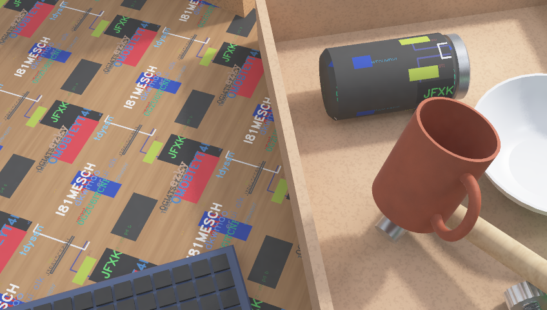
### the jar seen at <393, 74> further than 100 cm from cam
no

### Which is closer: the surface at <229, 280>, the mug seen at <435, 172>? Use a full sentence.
The surface at <229, 280> and the mug seen at <435, 172> differ in depth, and the closer of them is the mug seen at <435, 172>.

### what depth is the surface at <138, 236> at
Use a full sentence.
Seen from the camera, the surface at <138, 236> lies at a depth of 68.0 cm.

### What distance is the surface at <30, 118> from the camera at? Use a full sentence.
Relative to the camera, the surface at <30, 118> sits at a depth of 77.3 cm.

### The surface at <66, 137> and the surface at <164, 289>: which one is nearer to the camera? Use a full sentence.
Of the two, the surface at <66, 137> and the surface at <164, 289>, the one nearest the camera is the surface at <164, 289>.

